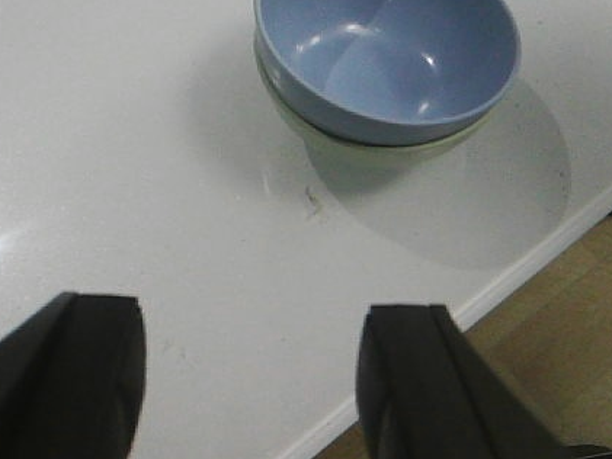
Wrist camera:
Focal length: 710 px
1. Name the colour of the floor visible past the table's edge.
The floor is brown.
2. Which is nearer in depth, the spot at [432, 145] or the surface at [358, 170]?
the spot at [432, 145]
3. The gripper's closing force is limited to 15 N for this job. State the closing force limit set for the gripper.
15 N
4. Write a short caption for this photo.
Nested bowls wait on a tabletop in front of an open gripper.
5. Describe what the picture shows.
A blue bowl sits inside a pale greenish one on a white table, with two dark gripper fingers in the foreground and a brown floor beyond the table's edge.
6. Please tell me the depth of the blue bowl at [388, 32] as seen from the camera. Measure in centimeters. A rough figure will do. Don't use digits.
forty-one centimetres
